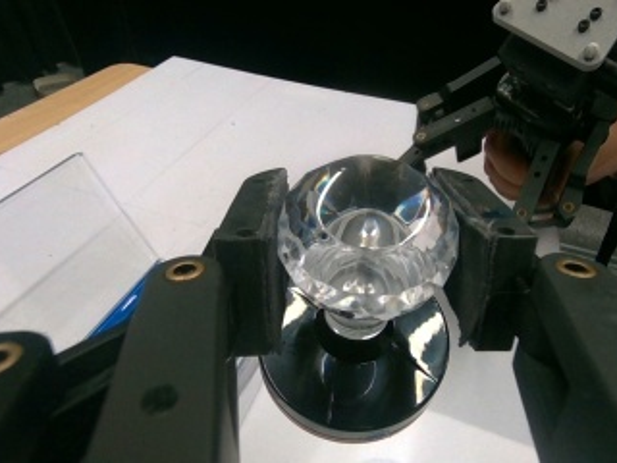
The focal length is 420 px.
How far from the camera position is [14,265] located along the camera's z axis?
0.740 feet

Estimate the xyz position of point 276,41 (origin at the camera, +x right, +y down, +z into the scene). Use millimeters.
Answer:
(-72, -443, 980)

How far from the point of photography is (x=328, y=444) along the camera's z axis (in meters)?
0.21

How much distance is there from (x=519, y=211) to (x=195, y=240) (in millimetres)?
228

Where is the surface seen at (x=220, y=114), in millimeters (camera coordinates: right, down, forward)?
(-97, -130, 475)

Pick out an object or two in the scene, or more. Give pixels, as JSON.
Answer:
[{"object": "stamp", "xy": [367, 240]}]

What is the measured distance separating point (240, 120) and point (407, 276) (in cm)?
41.6

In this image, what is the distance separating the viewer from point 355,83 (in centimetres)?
89.3

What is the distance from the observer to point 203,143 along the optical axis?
43.0 centimetres

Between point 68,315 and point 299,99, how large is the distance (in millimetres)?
343

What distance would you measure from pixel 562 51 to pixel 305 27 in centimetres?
84.5

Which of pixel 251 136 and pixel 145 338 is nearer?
pixel 145 338

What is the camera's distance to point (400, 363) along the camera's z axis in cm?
11.0

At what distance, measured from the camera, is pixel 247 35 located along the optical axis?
3.370 feet

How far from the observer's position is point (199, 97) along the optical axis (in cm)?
50.6

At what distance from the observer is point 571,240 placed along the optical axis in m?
1.27

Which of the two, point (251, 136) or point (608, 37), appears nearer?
point (608, 37)
